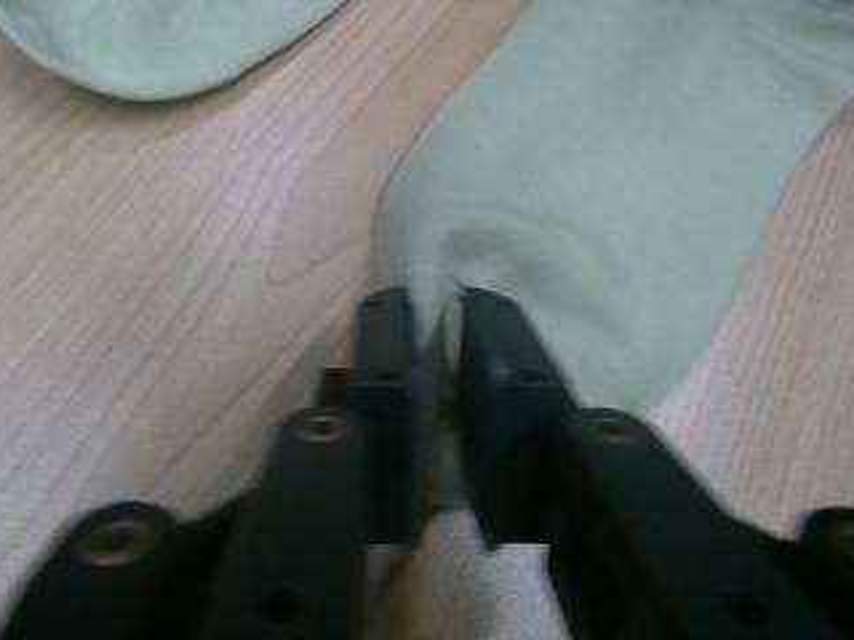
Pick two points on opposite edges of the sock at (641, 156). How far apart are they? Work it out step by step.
Actual size ≈ 7.4 cm
Endpoints: (495, 53), (759, 239)
Size in pixels = √((759 - 495)² + (239 - 53)²) = 323 px
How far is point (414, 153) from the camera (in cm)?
12.9
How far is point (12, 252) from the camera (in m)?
0.11
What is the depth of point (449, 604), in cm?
9.7
